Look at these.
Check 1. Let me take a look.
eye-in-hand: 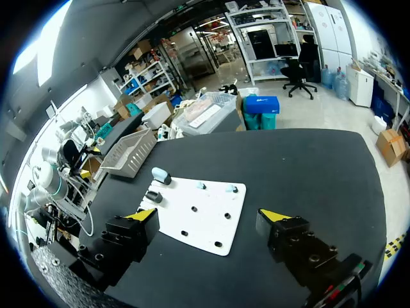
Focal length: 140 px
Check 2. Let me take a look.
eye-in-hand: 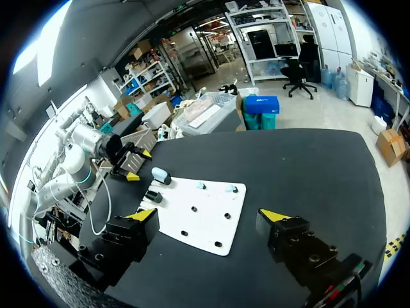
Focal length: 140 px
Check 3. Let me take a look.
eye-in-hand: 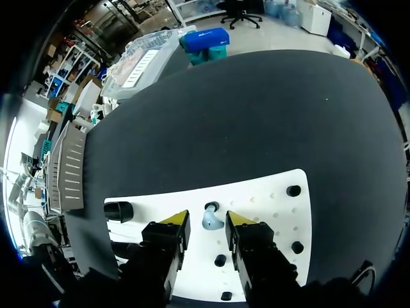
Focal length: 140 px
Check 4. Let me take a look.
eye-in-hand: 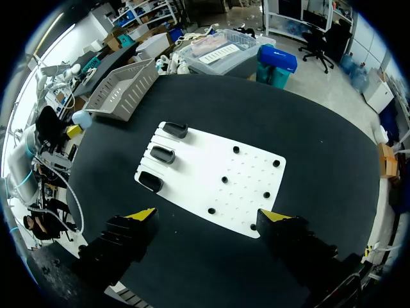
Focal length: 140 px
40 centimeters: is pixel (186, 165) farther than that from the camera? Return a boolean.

False

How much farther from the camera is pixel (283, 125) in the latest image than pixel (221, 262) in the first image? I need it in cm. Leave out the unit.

5.7

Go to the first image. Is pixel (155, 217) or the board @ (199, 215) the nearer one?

pixel (155, 217)

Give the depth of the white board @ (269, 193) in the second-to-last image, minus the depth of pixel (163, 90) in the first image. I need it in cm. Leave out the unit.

-325.2

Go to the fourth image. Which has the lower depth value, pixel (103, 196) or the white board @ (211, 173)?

white board @ (211, 173)

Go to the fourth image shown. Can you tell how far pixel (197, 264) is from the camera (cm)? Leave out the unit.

21.1

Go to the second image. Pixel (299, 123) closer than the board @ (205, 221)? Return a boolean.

False

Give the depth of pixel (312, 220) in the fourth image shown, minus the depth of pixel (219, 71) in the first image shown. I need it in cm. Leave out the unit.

-401.2

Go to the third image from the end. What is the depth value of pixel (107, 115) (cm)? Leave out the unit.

345.8

